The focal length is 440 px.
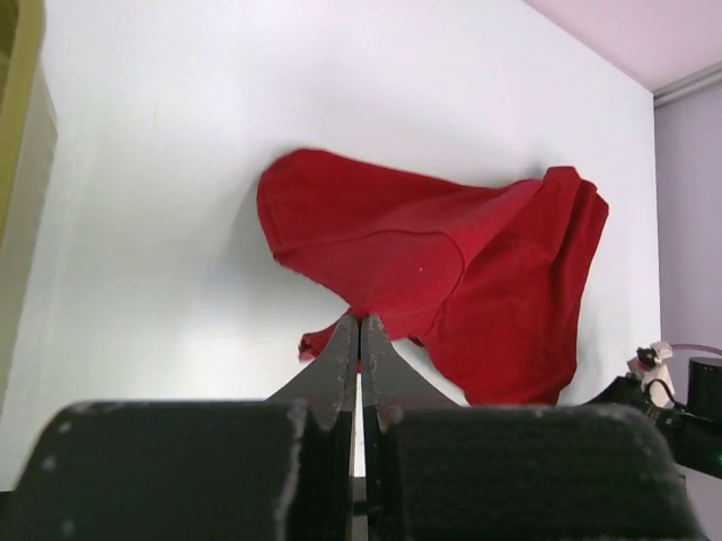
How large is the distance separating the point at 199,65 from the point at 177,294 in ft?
0.720

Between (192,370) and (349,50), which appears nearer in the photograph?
(192,370)

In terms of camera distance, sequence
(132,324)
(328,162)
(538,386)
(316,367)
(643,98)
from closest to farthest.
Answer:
1. (316,367)
2. (132,324)
3. (328,162)
4. (538,386)
5. (643,98)

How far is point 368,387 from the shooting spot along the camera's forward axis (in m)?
0.088

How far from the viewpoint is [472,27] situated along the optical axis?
62.1cm

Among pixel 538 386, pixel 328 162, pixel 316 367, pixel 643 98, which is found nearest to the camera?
pixel 316 367

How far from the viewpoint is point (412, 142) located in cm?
53.7

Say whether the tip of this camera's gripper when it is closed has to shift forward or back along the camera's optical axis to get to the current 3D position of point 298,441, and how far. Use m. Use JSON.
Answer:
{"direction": "back", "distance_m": 0.115}

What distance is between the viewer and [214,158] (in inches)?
16.26

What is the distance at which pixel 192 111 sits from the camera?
0.408 m

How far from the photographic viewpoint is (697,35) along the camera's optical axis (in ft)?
2.443

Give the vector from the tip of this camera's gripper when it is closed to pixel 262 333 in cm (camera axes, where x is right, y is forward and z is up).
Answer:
(-9.6, 26.7, -4.3)

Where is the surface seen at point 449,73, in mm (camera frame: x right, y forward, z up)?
(113, 585, 261)

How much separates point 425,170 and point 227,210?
9.89 inches

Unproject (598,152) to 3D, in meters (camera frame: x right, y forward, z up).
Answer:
(0.396, 0.739, 0.197)

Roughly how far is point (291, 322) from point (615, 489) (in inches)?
16.26

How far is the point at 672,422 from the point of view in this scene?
47.7cm

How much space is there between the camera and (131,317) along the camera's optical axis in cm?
36.2

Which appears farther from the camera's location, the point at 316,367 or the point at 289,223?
the point at 289,223

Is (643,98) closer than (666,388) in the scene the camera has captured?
No

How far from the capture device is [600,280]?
0.699 m

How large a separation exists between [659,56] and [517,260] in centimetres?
56.0

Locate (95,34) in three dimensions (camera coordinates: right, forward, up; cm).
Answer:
(-23.3, 37.5, 20.2)

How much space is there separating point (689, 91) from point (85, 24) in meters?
1.005

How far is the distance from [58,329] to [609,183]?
799mm

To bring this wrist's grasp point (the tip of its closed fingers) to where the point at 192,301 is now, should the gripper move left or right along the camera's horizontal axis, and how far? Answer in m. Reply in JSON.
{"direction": "left", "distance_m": 0.152}

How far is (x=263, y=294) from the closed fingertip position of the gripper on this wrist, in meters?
0.288
